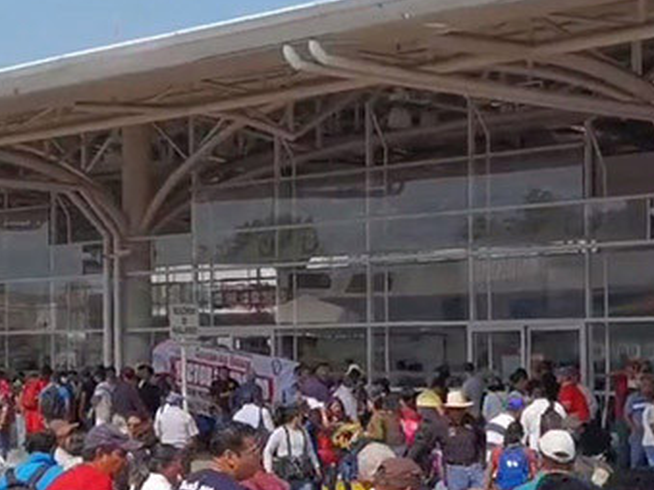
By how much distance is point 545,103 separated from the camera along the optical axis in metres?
20.0

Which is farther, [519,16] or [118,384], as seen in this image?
[118,384]

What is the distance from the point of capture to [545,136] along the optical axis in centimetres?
2643

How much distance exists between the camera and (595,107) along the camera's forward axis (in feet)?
69.5

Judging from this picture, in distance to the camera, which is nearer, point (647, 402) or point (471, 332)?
point (647, 402)

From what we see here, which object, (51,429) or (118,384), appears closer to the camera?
(51,429)

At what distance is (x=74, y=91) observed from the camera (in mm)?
21451

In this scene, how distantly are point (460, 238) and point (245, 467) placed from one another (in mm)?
18438

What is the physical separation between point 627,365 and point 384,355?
5.26 m

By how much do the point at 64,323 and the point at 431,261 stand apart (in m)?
10.5

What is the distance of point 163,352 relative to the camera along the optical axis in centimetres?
2558

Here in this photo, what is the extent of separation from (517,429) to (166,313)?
709 inches

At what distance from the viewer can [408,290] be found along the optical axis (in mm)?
28459

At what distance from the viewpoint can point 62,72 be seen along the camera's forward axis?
20.7m

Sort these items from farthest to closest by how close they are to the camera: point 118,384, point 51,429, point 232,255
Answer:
point 232,255 → point 118,384 → point 51,429

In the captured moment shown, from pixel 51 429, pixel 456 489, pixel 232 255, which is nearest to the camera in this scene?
pixel 51 429

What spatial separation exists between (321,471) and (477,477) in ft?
10.2

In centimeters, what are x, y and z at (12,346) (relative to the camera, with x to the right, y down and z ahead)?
(-694, 224, 3703)

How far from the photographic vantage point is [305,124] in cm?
2940

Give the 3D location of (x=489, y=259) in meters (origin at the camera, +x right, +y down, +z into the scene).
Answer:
(2.66, 0.24, 27.32)

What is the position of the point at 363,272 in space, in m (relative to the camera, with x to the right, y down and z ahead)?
(0.64, 0.49, 29.23)

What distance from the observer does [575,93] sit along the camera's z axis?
77.0 ft

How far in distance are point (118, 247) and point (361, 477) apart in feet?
77.0
